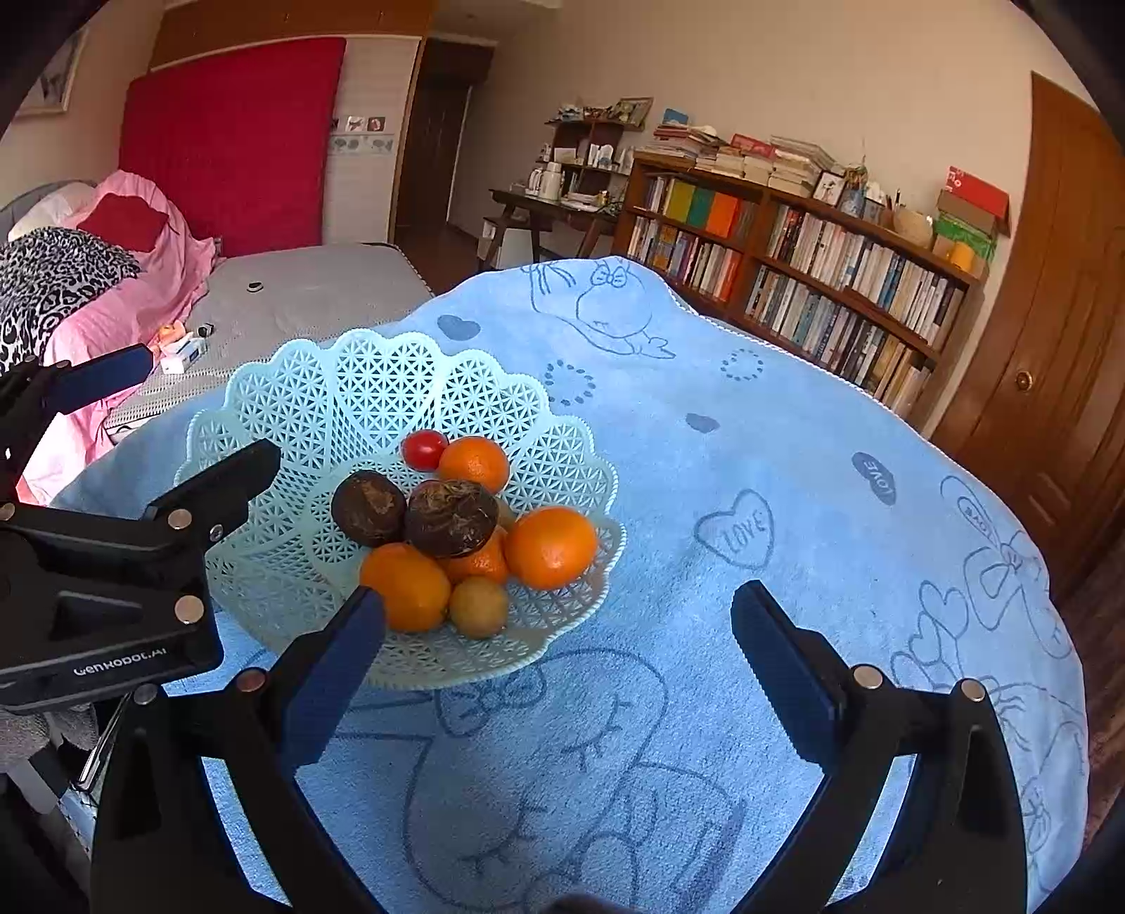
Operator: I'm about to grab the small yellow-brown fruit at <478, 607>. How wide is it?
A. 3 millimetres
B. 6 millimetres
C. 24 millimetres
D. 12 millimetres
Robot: C.
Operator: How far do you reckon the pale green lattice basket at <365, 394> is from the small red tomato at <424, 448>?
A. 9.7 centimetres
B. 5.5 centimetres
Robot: B.
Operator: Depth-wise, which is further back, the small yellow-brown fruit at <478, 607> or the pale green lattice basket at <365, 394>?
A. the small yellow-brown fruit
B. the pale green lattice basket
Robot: B.
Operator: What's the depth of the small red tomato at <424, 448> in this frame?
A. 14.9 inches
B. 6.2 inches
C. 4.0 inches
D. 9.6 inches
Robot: D.
